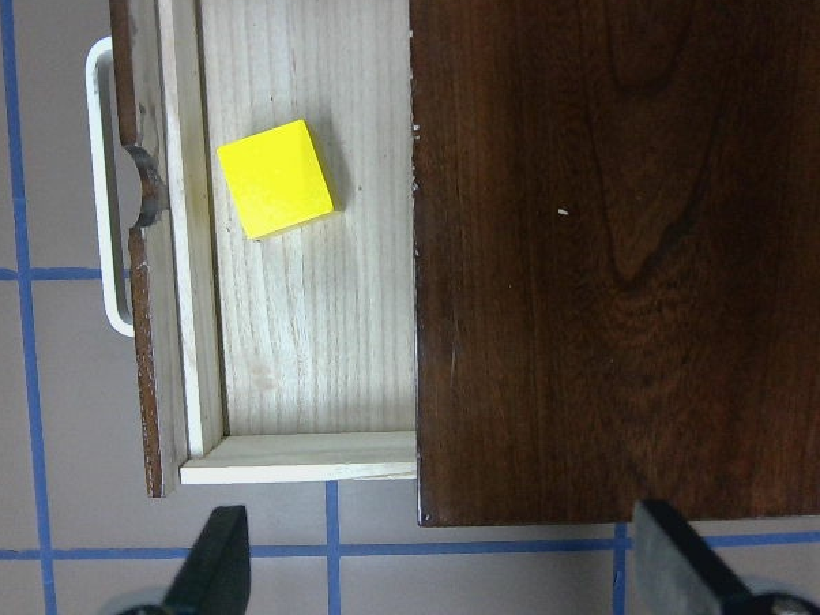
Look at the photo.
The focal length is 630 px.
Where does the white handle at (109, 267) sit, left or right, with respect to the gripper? left
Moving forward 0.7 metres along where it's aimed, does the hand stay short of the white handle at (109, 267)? nope
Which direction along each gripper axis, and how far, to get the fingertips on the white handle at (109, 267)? 0.226 metres to the left, 0.038 metres up and 0.323 metres forward
